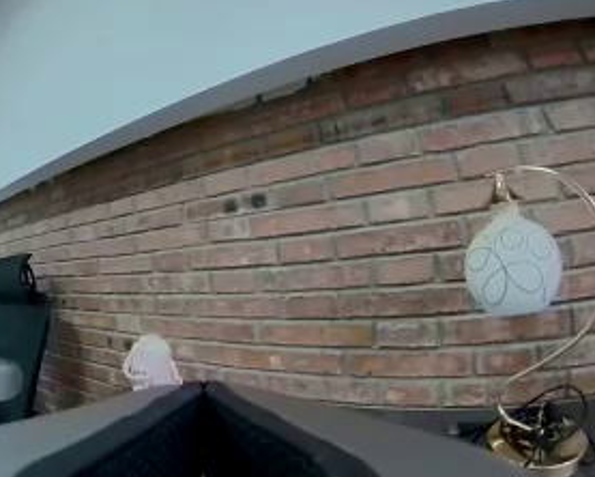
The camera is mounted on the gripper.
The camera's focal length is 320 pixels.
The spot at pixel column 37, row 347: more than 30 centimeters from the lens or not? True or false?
true
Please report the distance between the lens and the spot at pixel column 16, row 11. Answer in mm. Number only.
936
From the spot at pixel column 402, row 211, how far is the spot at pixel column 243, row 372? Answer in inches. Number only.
19.2
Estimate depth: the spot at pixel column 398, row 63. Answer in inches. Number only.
24.2
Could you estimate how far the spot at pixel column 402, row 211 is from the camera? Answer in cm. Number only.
62.0
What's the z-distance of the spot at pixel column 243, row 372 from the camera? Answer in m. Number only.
0.717
